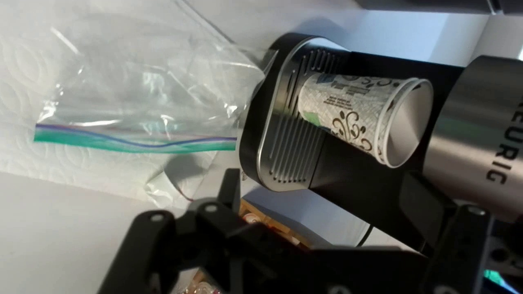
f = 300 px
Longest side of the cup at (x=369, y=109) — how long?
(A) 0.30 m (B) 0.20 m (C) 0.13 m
(C)
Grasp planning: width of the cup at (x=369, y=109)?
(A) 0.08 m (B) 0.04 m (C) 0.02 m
(A)
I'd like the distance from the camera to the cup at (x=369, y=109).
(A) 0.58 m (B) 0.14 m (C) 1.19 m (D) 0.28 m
(D)
